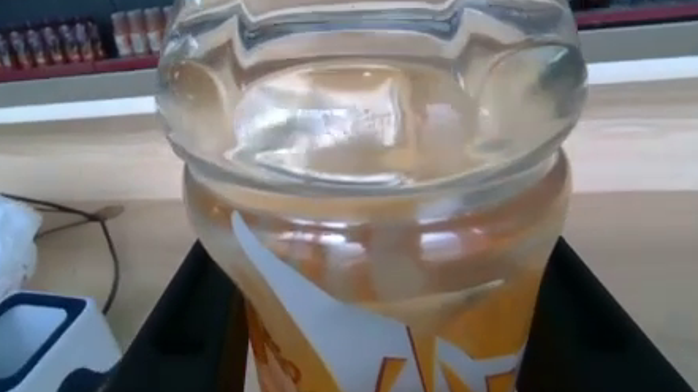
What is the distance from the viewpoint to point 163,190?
2.303 ft

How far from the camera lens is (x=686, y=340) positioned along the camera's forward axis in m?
0.379

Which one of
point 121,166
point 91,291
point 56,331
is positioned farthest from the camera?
point 121,166

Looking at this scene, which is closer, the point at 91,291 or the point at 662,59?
the point at 662,59

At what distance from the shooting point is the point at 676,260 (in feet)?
1.498

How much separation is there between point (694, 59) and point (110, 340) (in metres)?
0.501

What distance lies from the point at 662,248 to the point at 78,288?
570mm

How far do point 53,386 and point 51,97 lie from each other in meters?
0.341

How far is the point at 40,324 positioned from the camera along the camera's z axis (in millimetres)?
381

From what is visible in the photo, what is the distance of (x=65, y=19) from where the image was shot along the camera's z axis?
1.899 m

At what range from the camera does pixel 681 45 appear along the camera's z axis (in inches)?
16.84

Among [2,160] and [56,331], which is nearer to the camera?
[56,331]

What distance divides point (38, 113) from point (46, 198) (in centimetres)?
26.6

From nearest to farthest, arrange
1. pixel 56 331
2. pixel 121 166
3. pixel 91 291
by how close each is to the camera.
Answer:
pixel 56 331 → pixel 91 291 → pixel 121 166

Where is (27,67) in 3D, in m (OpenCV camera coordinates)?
(-1.190, -0.477, 1.889)

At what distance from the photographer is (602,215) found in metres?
0.529

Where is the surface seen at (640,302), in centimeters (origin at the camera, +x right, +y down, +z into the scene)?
(23.4, 8.6, 41.8)

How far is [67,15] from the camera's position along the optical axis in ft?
6.685

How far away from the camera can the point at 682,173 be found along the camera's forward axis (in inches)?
21.43

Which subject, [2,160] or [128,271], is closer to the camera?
[128,271]

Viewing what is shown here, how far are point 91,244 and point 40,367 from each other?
0.974 feet

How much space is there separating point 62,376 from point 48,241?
0.344 metres

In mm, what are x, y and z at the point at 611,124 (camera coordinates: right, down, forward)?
(266, -73, 533)
